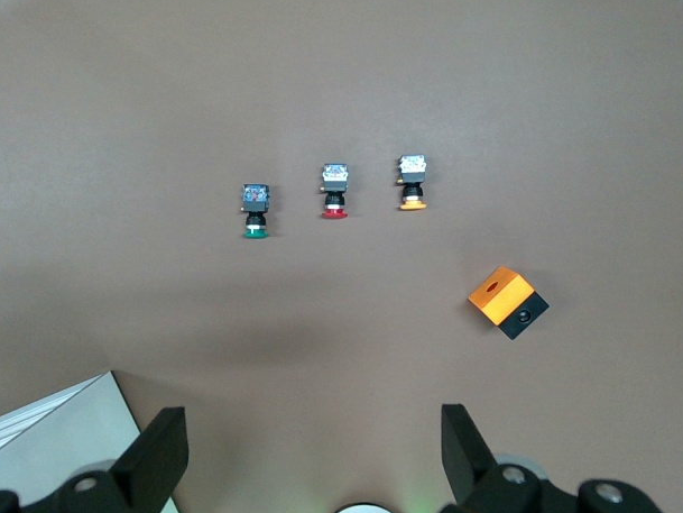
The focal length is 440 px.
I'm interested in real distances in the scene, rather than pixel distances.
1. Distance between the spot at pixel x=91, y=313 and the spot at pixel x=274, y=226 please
They're about 33.4 centimetres apart.
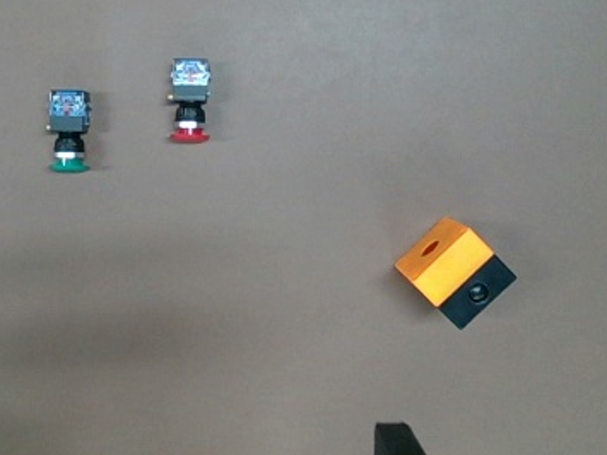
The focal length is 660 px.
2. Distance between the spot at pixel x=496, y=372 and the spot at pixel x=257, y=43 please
They're about 42.1 centimetres apart.
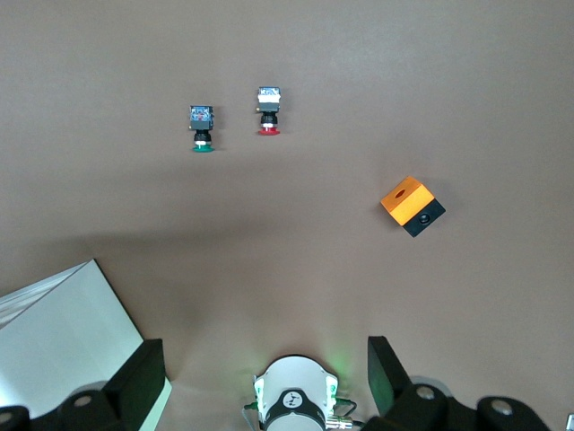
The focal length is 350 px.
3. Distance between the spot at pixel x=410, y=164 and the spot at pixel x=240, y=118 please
They're about 32.0 centimetres apart.
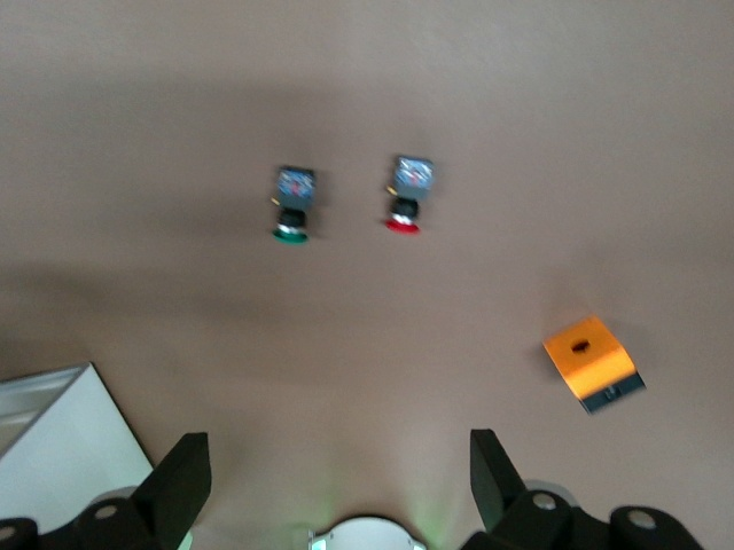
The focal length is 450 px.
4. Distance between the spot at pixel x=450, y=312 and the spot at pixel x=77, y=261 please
They're about 45.3 centimetres apart.
